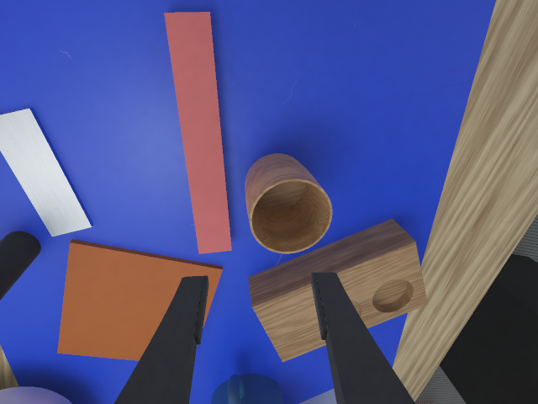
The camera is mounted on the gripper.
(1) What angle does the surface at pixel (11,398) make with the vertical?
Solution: 23 degrees.
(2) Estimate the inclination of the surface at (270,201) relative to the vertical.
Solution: 90 degrees.
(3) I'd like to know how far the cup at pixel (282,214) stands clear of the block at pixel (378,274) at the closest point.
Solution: 4 cm.
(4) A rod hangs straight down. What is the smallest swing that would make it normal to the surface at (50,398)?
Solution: 58 degrees.
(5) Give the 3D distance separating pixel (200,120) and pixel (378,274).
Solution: 16 cm.
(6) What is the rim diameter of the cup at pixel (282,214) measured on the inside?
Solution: 4 cm.
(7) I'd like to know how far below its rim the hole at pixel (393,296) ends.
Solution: 1 cm.
